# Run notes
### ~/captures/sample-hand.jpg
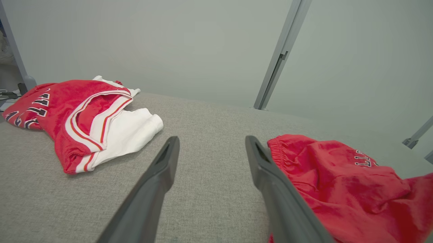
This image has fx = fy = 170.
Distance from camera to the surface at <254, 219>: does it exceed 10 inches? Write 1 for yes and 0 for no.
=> 0
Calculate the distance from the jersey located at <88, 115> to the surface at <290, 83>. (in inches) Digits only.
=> 28.7
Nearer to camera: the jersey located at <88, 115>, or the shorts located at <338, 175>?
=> shorts
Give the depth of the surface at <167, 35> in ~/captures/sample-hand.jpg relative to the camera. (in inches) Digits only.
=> 22.7
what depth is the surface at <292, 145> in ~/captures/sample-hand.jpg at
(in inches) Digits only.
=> 11.1
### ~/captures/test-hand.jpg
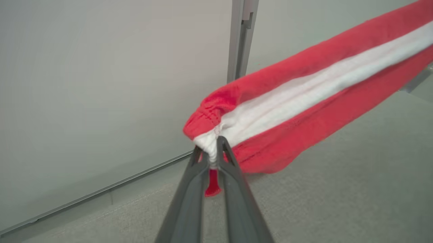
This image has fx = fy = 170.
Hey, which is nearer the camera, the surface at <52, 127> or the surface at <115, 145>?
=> surface at <52, 127>
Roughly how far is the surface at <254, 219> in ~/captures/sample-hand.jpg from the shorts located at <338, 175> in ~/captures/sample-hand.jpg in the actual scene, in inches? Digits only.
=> 4.8
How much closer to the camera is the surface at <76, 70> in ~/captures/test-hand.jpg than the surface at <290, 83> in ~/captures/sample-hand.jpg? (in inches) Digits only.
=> 18.0
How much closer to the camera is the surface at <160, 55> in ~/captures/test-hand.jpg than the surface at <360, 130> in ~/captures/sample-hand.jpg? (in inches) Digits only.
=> 7.1
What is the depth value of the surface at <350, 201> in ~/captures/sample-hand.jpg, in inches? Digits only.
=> 7.4
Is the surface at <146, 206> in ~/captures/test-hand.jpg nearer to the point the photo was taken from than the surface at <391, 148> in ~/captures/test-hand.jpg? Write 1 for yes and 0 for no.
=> 1
